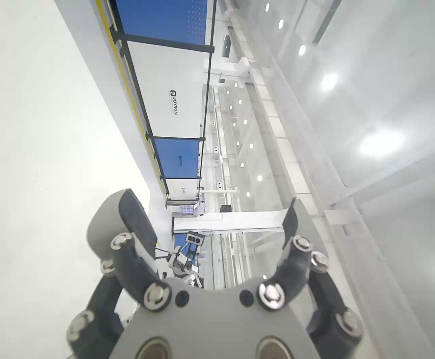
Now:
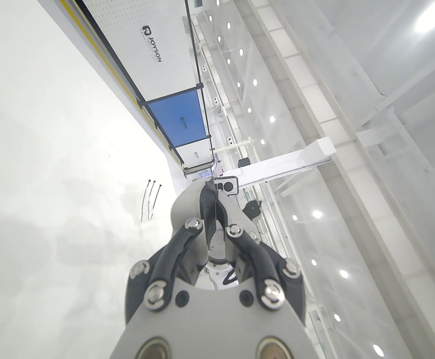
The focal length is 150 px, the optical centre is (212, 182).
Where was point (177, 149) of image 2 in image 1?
[167, 180]
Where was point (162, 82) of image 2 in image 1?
[172, 127]
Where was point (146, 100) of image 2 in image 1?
[153, 135]
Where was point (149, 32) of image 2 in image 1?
[174, 94]
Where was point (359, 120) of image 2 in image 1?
[327, 200]
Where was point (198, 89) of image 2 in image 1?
[200, 141]
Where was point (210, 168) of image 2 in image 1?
[192, 206]
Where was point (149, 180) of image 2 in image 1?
hidden
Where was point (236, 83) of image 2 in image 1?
[236, 141]
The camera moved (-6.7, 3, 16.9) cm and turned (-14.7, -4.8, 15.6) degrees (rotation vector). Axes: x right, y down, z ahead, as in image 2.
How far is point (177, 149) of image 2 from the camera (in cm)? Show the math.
Same point in image 1: (167, 180)
Lens distortion: small
With the camera's turn undone = (167, 180) rotated by (14.7, 4.8, -15.6) degrees = (175, 152)
Parallax in y = 152 - 149 = 3 px, too small to triangulate
Depth by eye ≈ 270.2 cm
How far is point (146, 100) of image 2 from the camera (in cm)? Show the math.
Same point in image 1: (153, 135)
Lens distortion: small
With the camera's turn undone = (153, 135) rotated by (14.7, 4.8, -15.6) degrees = (145, 109)
Parallax in y = 109 - 100 = 9 px, too small to triangulate
Depth by eye ≈ 180.5 cm
